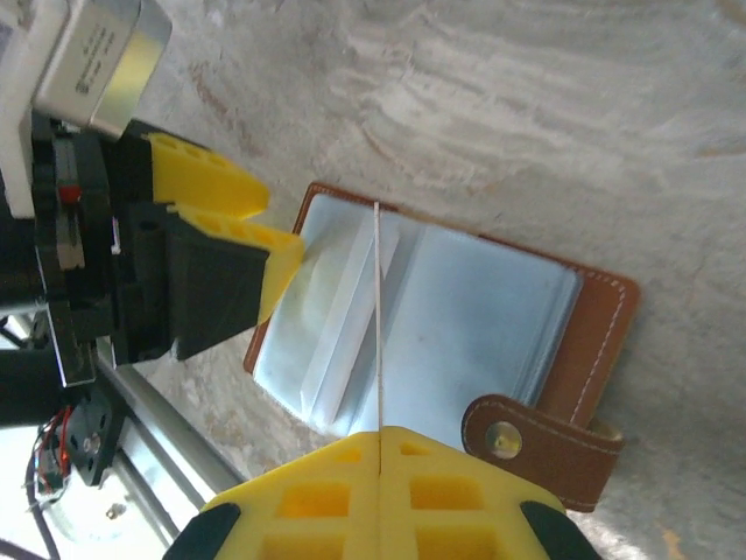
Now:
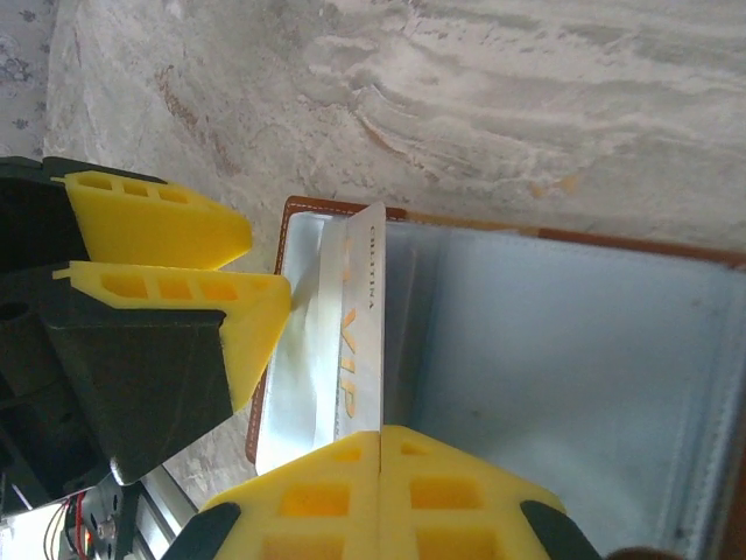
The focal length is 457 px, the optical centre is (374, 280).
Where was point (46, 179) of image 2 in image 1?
[138, 134]
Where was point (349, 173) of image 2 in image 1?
[351, 167]
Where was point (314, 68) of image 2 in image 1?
[333, 89]
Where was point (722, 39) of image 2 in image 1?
[572, 121]
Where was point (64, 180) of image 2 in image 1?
[149, 137]
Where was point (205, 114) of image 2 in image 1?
[235, 107]
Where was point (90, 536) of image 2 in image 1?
[67, 456]
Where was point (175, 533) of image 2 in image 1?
[161, 443]
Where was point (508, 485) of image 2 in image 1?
on the gripper
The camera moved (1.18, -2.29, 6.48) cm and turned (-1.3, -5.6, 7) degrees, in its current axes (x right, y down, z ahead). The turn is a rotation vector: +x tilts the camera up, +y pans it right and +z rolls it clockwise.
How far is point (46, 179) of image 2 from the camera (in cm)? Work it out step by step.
Match in image 1: (138, 134)
Lens distortion: small
With the camera's turn undone = (138, 134) rotated by (1.3, 5.6, -7) degrees = (175, 156)
Shift in x = 175 - 46 = 129 px
Pixels from centre = 175 - 374 = -199 px
Depth = (focal length × move right - pixels from centre × move ahead) / shift = (457 × 1.18 - (-199) × 6.48) / 129 = (539.26 - (-1289.52)) / 129 = 1828.78 / 129 = 14.2 cm
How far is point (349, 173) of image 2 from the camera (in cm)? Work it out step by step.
Match in image 1: (351, 167)
Lens distortion: small
With the camera's turn undone = (351, 167) rotated by (1.3, 5.6, -7) degrees = (381, 157)
Shift in x = 381 - 349 = 32 px
Pixels from centre = 381 - 374 = 7 px
Depth = (focal length × move right - pixels from centre × move ahead) / shift = (457 × 1.18 - 7 × 6.48) / 32 = (539.26 - 45.36) / 32 = 493.9 / 32 = 15.4 cm
